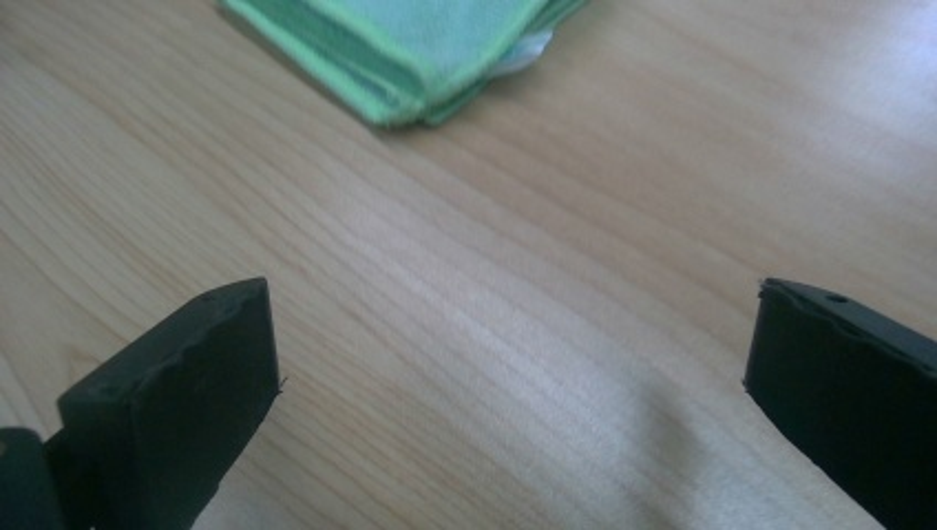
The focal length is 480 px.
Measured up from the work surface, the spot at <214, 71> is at 0 mm.
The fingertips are 20 mm off the work surface.
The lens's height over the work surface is 123 mm.
